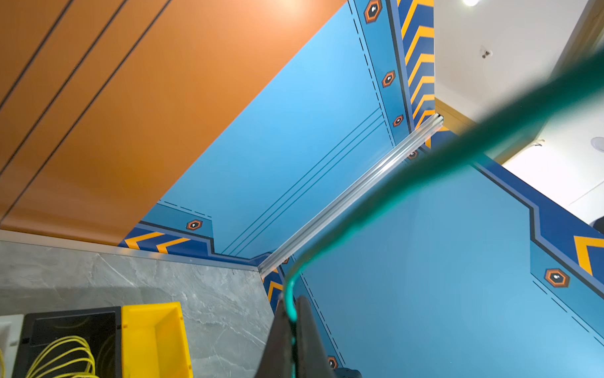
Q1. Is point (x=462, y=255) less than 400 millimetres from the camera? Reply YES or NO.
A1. NO.

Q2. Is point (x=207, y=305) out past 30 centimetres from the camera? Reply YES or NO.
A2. YES.

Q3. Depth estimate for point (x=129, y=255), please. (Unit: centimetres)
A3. Point (x=129, y=255) sits about 55.5 centimetres away.

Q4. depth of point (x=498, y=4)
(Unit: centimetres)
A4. Its depth is about 158.8 centimetres.

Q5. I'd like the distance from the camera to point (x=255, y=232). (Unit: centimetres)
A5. Close to 83.7 centimetres.

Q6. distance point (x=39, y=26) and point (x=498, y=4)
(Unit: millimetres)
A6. Approximately 2402 millimetres.

